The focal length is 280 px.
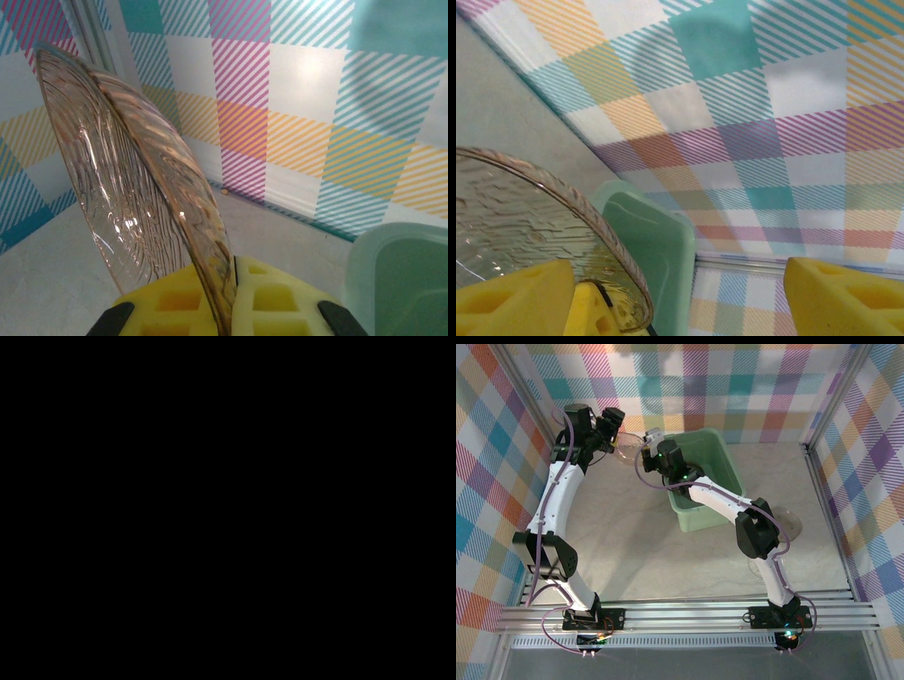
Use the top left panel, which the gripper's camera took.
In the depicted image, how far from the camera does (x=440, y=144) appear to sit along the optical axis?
0.914 ft

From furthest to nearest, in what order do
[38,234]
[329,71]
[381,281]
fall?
[38,234], [329,71], [381,281]

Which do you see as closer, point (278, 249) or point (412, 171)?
point (412, 171)

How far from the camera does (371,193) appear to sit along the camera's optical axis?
354mm

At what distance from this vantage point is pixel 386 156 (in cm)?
31.7

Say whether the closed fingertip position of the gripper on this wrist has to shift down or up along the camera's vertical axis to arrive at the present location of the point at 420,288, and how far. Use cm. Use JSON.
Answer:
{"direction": "down", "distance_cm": 4.7}

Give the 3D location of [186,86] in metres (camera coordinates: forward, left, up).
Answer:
(0.442, 0.055, 0.134)

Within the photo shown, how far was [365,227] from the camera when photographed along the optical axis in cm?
38.7

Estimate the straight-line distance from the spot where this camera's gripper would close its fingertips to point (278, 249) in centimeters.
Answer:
32.1

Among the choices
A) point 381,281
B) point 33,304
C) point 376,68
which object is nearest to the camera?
point 381,281

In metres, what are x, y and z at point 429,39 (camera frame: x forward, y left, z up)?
(0.240, -0.184, 0.114)

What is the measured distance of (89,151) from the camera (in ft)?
0.460

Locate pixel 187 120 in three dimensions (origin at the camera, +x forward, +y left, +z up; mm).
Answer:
(486, 58, 85)

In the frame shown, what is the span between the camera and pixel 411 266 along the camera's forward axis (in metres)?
0.175

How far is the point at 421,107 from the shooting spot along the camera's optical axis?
27.1 cm

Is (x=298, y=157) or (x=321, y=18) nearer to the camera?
(x=321, y=18)

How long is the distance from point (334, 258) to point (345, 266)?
23.4 centimetres

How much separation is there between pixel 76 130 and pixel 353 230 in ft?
1.283

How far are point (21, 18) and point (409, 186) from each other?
1.907 feet

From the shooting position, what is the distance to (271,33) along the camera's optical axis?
318 mm

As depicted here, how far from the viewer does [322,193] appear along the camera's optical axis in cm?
40.0

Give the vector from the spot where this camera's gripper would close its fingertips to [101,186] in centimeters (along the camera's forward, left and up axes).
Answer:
(5.5, 6.6, 2.6)

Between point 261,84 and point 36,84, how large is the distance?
372 millimetres

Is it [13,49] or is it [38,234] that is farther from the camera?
[38,234]

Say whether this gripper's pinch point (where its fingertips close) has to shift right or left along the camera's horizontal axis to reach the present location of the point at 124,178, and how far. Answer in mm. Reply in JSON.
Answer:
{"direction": "left", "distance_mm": 49}

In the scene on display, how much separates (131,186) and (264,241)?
0.308 meters

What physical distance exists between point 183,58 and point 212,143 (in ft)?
0.480
